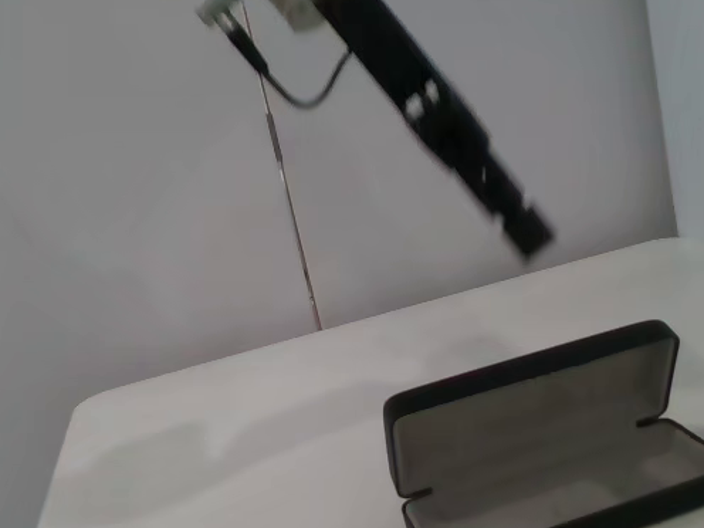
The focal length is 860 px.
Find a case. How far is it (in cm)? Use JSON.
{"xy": [558, 462], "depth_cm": 51.4}
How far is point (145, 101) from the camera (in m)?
0.789
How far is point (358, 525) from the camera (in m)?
0.503
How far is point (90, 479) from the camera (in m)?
0.627
